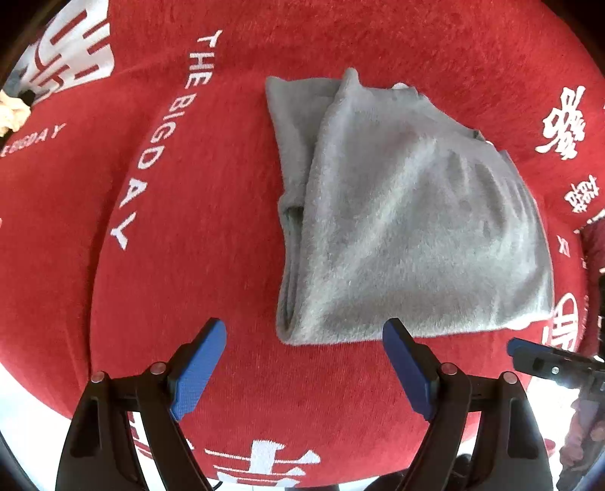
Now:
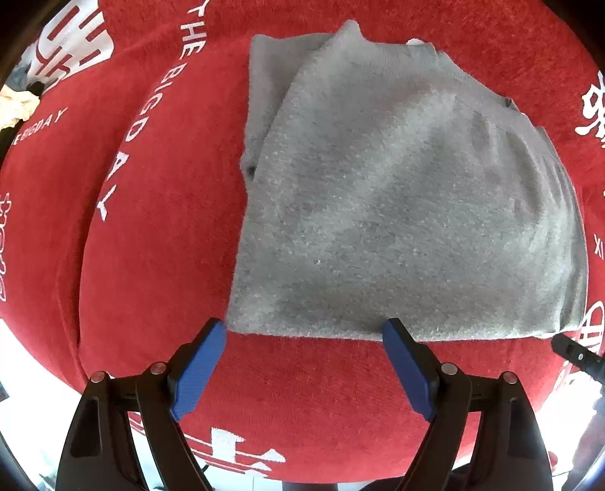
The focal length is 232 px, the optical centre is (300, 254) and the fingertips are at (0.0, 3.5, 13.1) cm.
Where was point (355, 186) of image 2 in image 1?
[373, 223]
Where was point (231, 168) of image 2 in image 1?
[264, 203]
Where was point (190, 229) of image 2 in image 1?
[229, 257]
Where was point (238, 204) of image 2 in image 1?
[276, 235]
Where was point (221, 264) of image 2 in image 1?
[265, 286]
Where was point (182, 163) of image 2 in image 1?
[214, 196]
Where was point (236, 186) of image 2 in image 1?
[272, 220]
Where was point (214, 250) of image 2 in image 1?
[257, 274]
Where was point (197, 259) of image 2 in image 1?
[240, 283]
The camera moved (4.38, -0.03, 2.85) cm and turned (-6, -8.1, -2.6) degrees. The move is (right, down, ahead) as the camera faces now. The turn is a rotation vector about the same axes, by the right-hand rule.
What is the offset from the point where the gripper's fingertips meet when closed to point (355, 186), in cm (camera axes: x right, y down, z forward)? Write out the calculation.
Same point in image 1: (373, 223)
Lens distortion: small
Without the rotation = (373, 223) rotated by (6, 8.1, 2.6) degrees = (415, 200)
Disparity in x = 415 - 355 = 60 px
Pixels from centre = 415 - 300 = 115 px
Depth = (focal length * move right - pixels from centre * move ahead) / disparity = (232 * 4.38 - 115 * 2.85) / 60 = (1016.16 - 327.75) / 60 = 688.41 / 60 = 11.5 cm
Right of the camera: about 2.9 cm
Down from the camera: about -3.6 cm
From the fingertips = (right, down, depth) - fingertips = (2.9, -3.6, 11.5) - (0.0, 3.5, 13.1) = (2.9, -7.1, -1.6) cm
Between the fingers? no
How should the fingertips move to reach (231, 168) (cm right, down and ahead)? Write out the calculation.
Same point in image 1: (264, 203)
Lens distortion: too large to triangulate
Depth: about 14.3 cm
Right of the camera: about -4.6 cm
Down from the camera: about -5.8 cm
From the fingertips = (right, down, depth) - fingertips = (-4.6, -5.8, 14.3) - (0.0, 3.5, 13.1) = (-4.6, -9.3, 1.2) cm
Between the fingers? no
